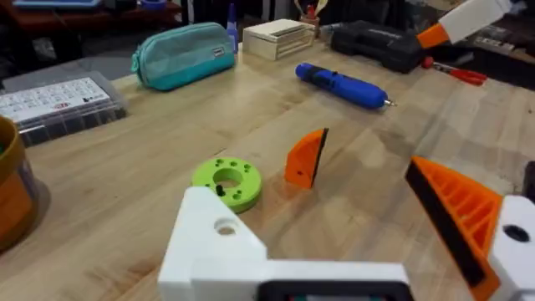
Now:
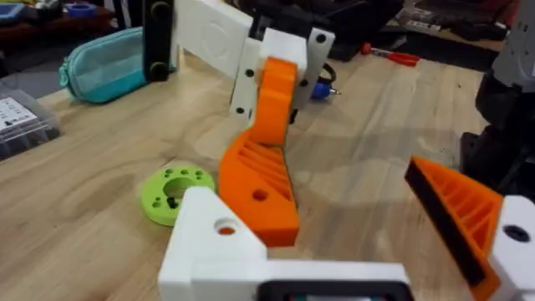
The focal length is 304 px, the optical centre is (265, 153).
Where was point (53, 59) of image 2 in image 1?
[122, 47]
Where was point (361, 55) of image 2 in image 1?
[421, 69]
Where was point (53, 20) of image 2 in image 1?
[128, 10]
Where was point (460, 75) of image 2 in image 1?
[531, 99]
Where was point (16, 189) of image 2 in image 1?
[86, 159]
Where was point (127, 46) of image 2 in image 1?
[193, 40]
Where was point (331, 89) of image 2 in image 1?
[386, 100]
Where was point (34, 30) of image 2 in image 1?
[110, 19]
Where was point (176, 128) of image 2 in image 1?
[230, 121]
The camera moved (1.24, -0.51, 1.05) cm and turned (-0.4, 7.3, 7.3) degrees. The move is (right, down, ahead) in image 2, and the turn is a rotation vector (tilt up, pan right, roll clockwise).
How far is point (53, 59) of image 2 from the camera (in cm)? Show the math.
Same point in image 1: (122, 47)
Lens distortion: small
With the camera's turn undone = (122, 47) rotated by (0.4, -7.3, -7.3) degrees = (57, 60)
Disparity in x = 57 - 53 = 4 px, too small to triangulate
Estimated depth ≈ 146.5 cm
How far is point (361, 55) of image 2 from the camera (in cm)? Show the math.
Same point in image 1: (421, 69)
Lens distortion: small
With the camera's turn undone = (421, 69) rotated by (0.4, -7.3, -7.3) degrees = (364, 55)
Disparity in x = 364 - 361 = 3 px, too small to triangulate
Estimated depth ≈ 86.3 cm
